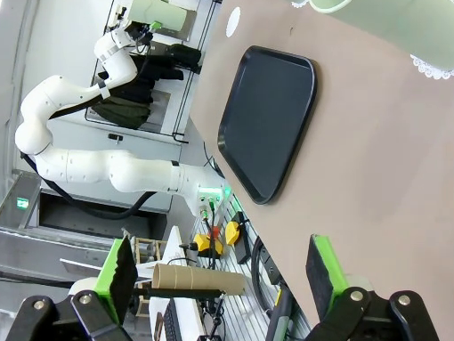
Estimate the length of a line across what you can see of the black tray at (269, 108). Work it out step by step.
True size ≈ 26.5 cm
Edges: (243, 186), (286, 54)
Size in pixels = √((286 - 243)² + (186 - 54)²) = 139 px
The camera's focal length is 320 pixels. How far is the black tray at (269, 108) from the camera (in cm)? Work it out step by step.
Depth = focal length · true size / size in pixels = 320 · 26.5 / 139 = 61.0 cm
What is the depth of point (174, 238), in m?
1.378
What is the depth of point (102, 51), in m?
0.982
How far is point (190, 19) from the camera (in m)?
4.085
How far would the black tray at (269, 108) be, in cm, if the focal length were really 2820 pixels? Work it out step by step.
Depth = focal length · true size / size in pixels = 2820 · 26.5 / 139 = 537.6 cm
